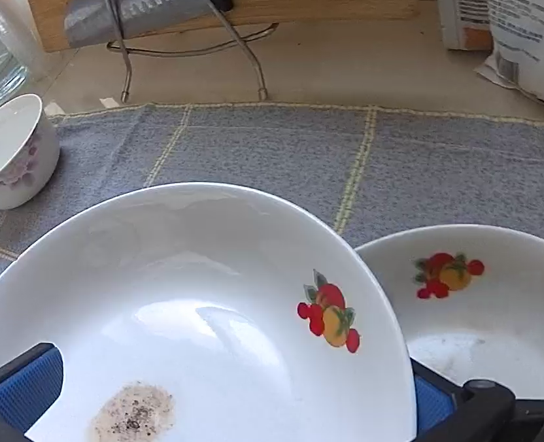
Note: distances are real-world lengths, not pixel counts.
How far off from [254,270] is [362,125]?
17.2cm

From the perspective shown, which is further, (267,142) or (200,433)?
(267,142)

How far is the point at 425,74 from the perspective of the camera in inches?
12.06

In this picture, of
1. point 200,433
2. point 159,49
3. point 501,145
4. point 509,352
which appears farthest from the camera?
point 159,49

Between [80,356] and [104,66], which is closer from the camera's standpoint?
[80,356]

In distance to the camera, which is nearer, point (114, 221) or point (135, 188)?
point (114, 221)

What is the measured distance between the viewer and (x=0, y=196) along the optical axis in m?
0.357

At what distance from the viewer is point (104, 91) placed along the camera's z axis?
445 mm

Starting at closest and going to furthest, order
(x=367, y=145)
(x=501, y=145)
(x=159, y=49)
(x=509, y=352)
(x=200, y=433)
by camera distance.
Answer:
(x=200, y=433) < (x=509, y=352) < (x=501, y=145) < (x=367, y=145) < (x=159, y=49)

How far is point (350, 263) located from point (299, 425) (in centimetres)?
4.9

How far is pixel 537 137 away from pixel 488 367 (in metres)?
0.136

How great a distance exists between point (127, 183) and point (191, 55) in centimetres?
14.4

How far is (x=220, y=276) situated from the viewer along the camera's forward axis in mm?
163

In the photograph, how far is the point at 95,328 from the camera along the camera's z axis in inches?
6.80

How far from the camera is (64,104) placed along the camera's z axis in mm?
467

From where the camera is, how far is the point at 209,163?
0.330 m

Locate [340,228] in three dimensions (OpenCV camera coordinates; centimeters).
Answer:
(3.7, 0.4, 26.2)

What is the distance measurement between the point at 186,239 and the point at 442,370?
12.2cm

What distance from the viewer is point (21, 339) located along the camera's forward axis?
16.5 centimetres

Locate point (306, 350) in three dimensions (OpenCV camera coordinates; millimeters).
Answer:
(11, 38, 142)

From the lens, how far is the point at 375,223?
25.6 cm

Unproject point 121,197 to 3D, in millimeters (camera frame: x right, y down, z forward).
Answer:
(-53, -8, 168)

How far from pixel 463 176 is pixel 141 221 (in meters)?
0.175
